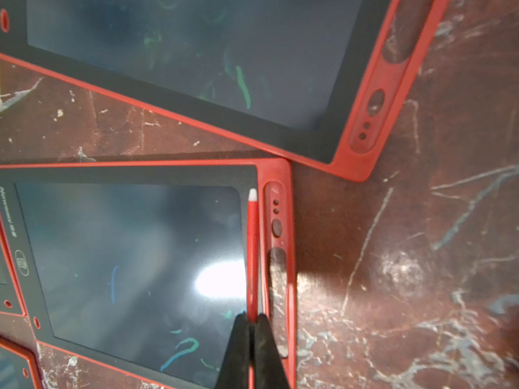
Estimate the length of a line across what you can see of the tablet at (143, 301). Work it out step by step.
Physical span: about 14.3 cm
Edge pixels: (140, 162), (146, 379)
Apparent span = sqrt((146 - 140)^2 + (379 - 162)^2) = 217 px
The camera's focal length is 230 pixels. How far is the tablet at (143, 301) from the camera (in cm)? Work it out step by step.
Distance from the camera = focal length * physical span / apparent span = 230 * 14.3 / 217 = 15.2 cm
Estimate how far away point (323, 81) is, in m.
0.091
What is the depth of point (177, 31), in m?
0.105
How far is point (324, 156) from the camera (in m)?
0.096
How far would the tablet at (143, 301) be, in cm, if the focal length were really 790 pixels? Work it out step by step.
Distance from the camera = focal length * physical span / apparent span = 790 * 14.3 / 217 = 52.1 cm
